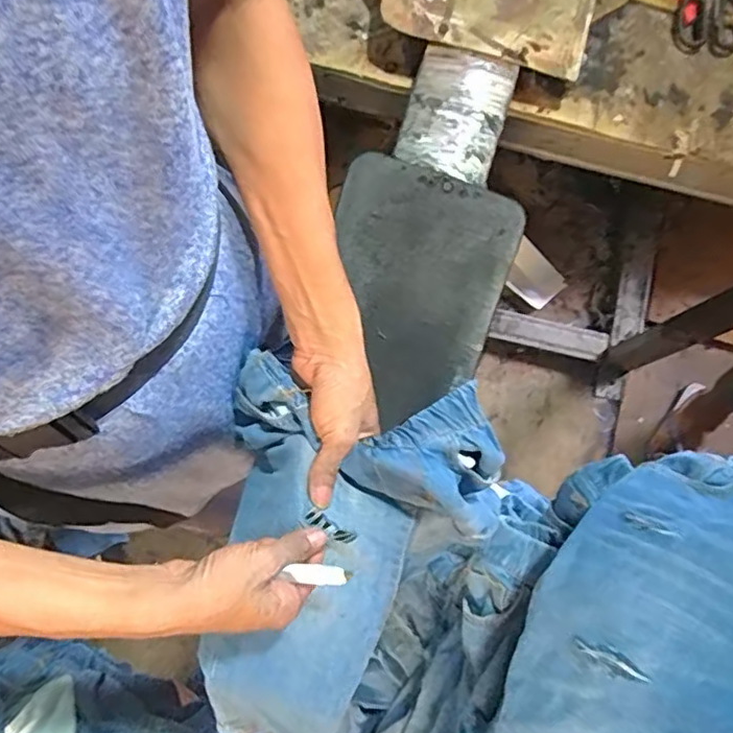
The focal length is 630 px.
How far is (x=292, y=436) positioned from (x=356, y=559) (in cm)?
11.3

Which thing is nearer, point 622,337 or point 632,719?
point 632,719

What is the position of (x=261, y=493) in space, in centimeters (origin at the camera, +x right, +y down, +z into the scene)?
(-8.9, 10.8, 53.0)

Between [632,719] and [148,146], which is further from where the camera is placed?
[632,719]

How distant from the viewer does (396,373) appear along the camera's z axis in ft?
1.880

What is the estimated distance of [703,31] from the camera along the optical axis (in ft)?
2.291

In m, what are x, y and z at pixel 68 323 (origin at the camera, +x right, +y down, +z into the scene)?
(-0.152, -0.022, 0.316)

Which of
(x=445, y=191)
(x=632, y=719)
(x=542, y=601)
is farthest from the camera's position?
(x=445, y=191)

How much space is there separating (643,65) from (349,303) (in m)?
0.474

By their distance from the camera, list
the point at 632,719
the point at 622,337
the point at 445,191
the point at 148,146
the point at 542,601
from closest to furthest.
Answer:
the point at 148,146 < the point at 632,719 < the point at 542,601 < the point at 445,191 < the point at 622,337

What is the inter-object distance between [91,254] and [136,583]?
0.230 metres

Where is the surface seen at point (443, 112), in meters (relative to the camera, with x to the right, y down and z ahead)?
(0.074, -0.247, 0.620)

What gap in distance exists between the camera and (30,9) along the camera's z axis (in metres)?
0.202

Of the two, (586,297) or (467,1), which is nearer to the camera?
(467,1)

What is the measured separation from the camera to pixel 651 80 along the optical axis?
2.279ft

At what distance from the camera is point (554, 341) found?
4.752ft

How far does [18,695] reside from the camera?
817 millimetres

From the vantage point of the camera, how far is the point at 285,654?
0.521 m

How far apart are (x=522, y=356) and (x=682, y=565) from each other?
3.241ft

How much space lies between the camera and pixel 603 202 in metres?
1.497

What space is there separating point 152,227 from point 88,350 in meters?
0.076

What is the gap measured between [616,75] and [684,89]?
7.3 centimetres

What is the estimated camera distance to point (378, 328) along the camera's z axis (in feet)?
1.896
